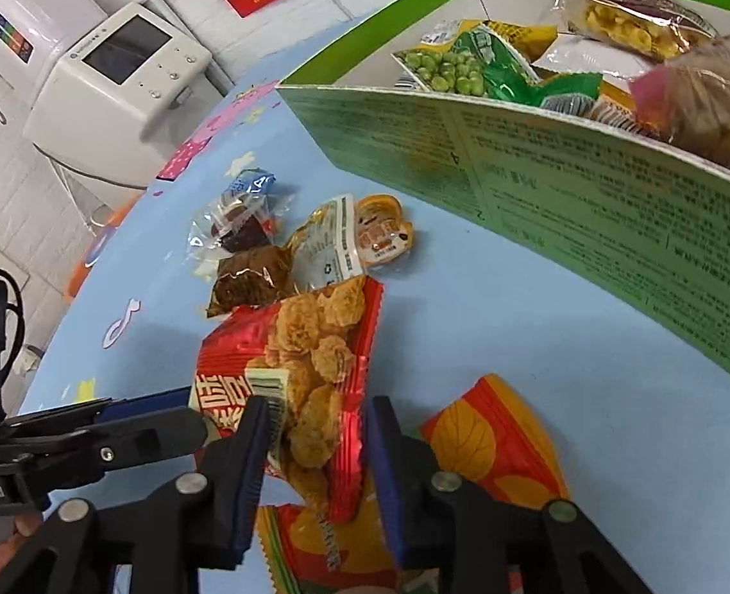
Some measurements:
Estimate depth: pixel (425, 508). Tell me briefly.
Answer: Estimated at 7.3 cm.
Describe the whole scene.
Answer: A dark gripper is at a red snack packet above a light blue table with colorful prints on it. More small wrapped snacks lie on the table, and a green box holding other packets sits at the upper right. A white device with a dark screen stands in the background near a white brick-patterned wall.
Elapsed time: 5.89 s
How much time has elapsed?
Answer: The elapsed time is 5.89 seconds.
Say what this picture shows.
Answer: It shows a gripper at a red snack packet over a blue table, with other wrapped snacks and an open green box of packets nearby.
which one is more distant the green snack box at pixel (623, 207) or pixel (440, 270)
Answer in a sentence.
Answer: Pixel (440, 270) is farther.
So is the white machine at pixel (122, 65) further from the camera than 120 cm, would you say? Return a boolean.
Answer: false
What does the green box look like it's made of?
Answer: Cardboard or stiff paper
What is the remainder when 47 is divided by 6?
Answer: 5
